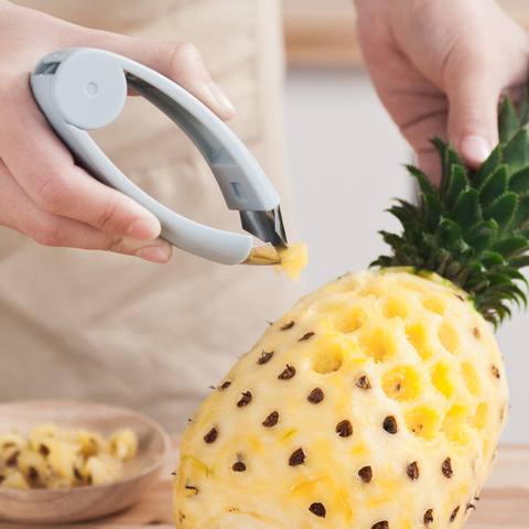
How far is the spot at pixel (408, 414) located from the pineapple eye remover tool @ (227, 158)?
About 13.3 cm.

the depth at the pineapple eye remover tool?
About 40.4 cm.

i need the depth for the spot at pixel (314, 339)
About 44.0 cm.

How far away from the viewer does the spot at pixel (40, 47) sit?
About 41.0 cm.

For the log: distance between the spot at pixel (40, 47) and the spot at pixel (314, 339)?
About 16.8 cm.

